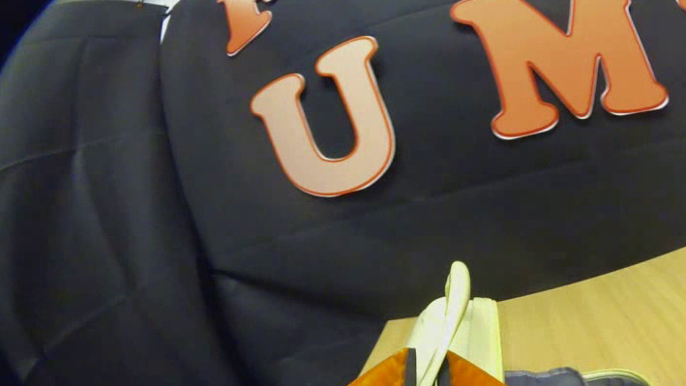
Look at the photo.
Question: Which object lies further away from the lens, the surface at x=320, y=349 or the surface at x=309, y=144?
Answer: surface at x=320, y=349

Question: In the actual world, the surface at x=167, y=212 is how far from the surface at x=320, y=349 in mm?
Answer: 600

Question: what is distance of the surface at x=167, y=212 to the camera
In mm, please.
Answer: 739

